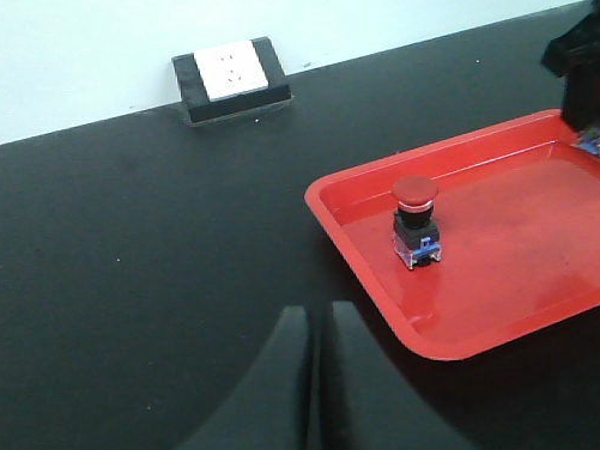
| depth reading for the point at (200, 390) | 18 inches |
| the point at (149, 14) / the point at (4, 206) distance | 13 inches |
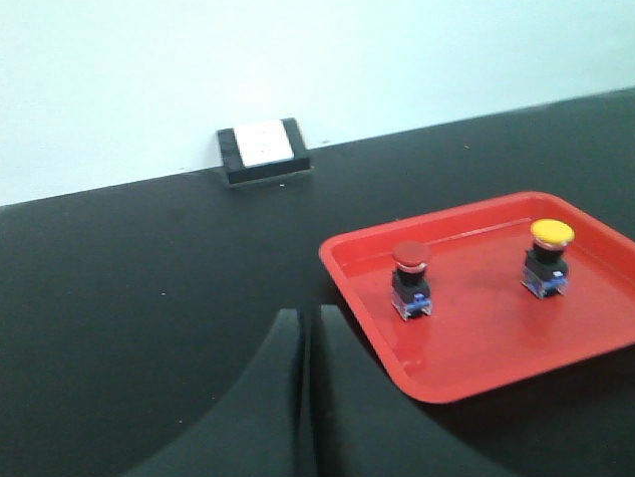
| depth reading for the point at (519, 423) | 16 inches |
| the point at (252, 58) / the point at (378, 408) distance | 33 inches |
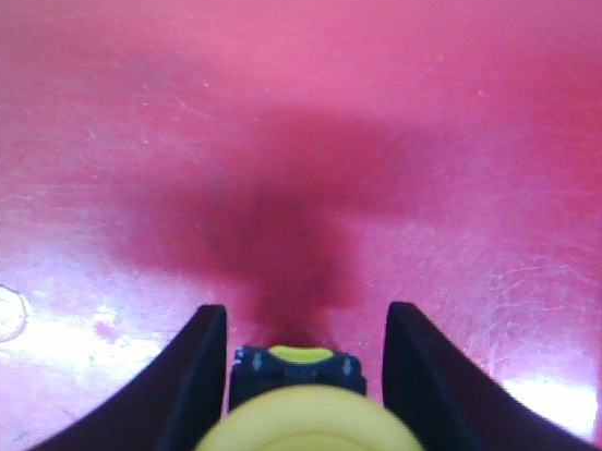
| depth reading for the point at (553, 362) | 6 inches |
| the point at (543, 122) / the point at (553, 362) distance | 3 inches |
